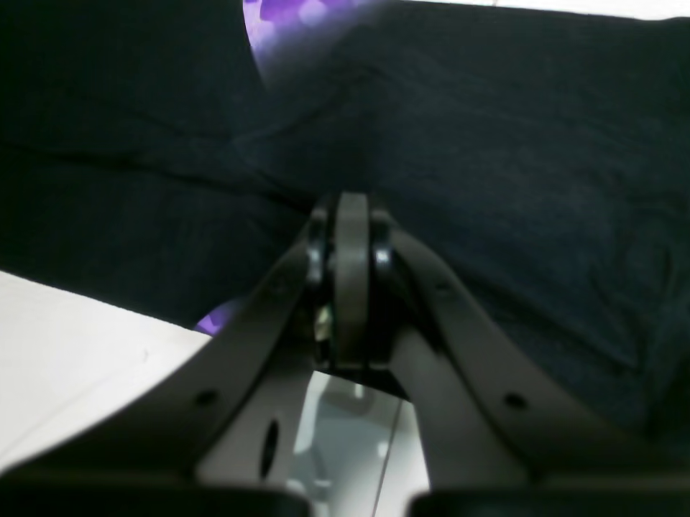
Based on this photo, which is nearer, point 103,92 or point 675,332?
point 675,332

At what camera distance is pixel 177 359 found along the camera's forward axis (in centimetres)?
22.1

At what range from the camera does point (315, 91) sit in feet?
0.673

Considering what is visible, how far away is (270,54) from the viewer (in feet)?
0.696

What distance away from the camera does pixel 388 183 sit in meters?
0.192

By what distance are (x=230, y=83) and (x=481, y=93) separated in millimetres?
133

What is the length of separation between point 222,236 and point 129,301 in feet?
0.225

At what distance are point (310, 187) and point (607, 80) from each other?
0.147m

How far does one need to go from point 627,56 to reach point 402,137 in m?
0.108

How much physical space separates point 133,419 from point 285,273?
0.144 ft

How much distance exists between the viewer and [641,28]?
174 millimetres

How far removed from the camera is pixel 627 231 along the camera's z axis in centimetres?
17.7

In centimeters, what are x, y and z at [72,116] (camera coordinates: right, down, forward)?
(-16.2, -8.4, 23.8)

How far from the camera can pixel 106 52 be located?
0.236 metres

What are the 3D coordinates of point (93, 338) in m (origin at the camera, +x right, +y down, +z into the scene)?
(-0.145, 0.046, 0.232)

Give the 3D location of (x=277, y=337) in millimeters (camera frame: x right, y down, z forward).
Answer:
(-12, 14, 72)

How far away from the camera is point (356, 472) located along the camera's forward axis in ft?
0.663

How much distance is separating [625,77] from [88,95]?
28.7 cm

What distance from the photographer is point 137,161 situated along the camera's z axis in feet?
0.740

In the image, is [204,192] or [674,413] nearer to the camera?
[674,413]
